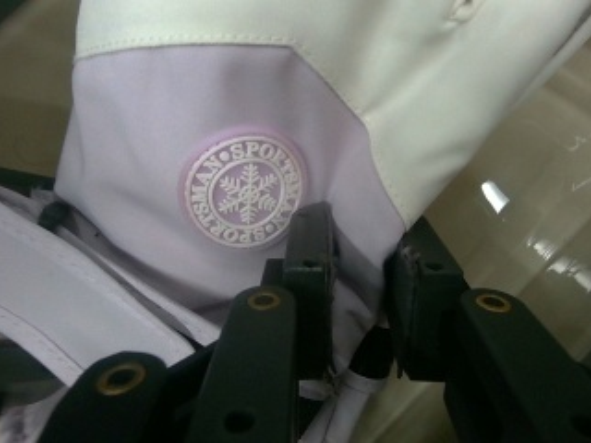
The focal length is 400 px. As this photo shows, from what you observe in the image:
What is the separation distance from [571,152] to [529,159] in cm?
1.6

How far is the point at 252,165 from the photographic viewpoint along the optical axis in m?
0.083

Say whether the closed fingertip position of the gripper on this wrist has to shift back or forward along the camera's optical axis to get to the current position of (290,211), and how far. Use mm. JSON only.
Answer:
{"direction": "back", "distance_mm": 25}

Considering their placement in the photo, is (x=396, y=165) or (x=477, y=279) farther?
(x=477, y=279)

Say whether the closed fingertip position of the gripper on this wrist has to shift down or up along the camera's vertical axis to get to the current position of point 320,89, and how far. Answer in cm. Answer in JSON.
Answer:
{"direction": "up", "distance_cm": 3.3}

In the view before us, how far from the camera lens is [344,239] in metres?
0.091

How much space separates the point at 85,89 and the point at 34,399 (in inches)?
2.49

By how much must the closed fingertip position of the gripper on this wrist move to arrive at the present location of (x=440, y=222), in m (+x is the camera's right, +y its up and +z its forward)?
(0.044, 0.006, 0.048)

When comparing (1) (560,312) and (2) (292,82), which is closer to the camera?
(2) (292,82)

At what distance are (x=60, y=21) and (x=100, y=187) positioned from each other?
98 millimetres

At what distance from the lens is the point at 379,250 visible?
8.8cm

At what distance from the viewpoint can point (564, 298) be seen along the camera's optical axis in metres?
0.144

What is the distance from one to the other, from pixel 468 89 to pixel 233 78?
0.152 feet

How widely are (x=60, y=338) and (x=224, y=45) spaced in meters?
0.066

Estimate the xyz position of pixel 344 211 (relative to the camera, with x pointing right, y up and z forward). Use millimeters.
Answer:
(11, 2, 89)

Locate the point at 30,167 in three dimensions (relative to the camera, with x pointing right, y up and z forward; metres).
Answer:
(-0.112, 0.023, 0.174)

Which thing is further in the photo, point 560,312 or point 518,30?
point 560,312

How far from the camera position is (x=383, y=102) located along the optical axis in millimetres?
81

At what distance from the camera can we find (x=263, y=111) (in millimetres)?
80

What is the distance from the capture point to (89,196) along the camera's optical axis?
0.087m

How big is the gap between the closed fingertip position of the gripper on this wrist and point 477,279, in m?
0.070

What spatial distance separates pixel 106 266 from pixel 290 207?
0.041 m

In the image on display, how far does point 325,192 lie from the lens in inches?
3.55

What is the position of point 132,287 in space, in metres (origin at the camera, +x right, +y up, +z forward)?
(-0.034, -0.014, 0.085)

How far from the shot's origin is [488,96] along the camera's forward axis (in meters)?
0.079
